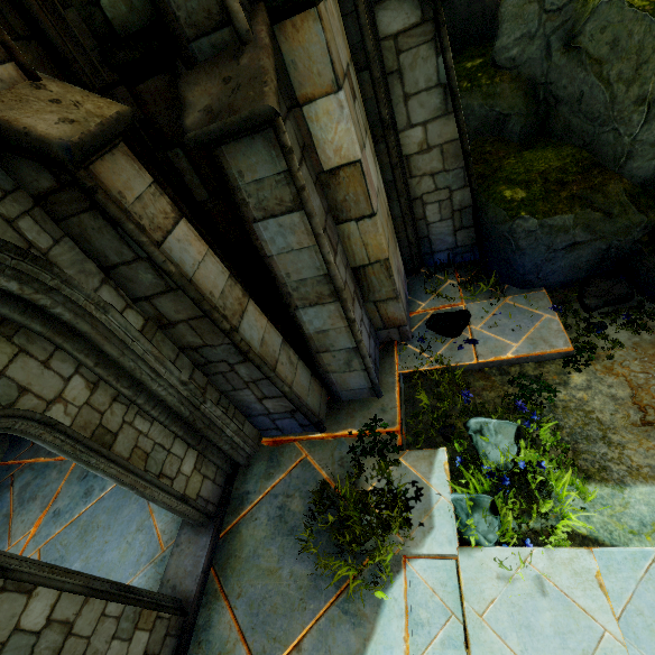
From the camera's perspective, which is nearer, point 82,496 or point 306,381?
point 306,381

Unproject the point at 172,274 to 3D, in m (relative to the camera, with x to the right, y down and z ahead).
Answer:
(-1.30, -0.44, 3.06)

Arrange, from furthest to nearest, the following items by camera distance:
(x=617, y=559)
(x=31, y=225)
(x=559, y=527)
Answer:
(x=559, y=527) > (x=617, y=559) > (x=31, y=225)

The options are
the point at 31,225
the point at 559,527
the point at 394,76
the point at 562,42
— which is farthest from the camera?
the point at 562,42

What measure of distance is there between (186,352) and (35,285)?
4.79 feet

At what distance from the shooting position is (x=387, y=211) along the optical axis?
206 inches

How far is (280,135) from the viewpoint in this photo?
115 inches

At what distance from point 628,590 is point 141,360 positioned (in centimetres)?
466

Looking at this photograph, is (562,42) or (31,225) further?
(562,42)

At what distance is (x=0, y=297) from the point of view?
2635mm

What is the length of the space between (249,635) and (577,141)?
7.33m

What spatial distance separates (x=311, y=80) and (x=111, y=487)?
19.6 feet

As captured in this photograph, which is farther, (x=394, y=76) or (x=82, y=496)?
(x=82, y=496)

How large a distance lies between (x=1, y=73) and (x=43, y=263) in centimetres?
124

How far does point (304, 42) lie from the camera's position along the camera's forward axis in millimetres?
3009

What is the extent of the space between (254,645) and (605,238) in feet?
20.6

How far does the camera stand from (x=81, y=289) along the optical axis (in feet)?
9.72

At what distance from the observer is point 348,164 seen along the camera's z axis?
145 inches

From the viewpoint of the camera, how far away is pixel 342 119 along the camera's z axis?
11.1 ft

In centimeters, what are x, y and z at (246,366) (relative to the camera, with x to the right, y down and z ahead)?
(-89, 43, 396)

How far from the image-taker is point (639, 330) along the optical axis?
175 inches

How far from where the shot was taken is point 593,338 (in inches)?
182

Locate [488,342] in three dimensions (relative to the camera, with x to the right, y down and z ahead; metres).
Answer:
(2.25, 0.21, 4.94)
